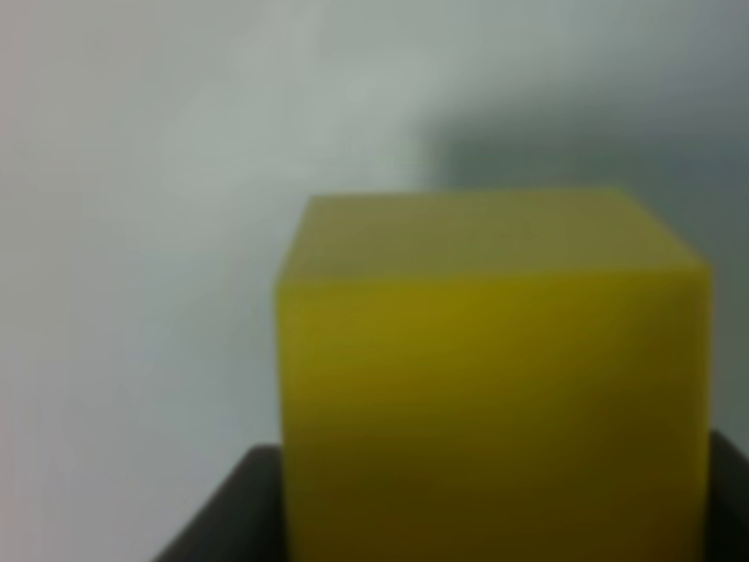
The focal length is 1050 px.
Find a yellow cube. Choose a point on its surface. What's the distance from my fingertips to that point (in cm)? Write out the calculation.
Where the fingertips would meet: at (464, 486), depth ~ 12.0 cm
Yellow cube: at (495, 370), depth ~ 10.3 cm
Forward = object depth - fingertip depth = 10.3 - 12.0 = -1.7 cm
Right of the fingertips ~ 0.3 cm
Down from the fingertips ~ -1.6 cm
Distance = sqrt(forward**2 + right**2 + down**2) = sqrt((-1.7)**2 + 0.3**2 + (-1.6)**2) = 2.4 cm
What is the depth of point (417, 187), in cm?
18.5
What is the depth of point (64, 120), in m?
0.187
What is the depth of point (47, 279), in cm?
19.2
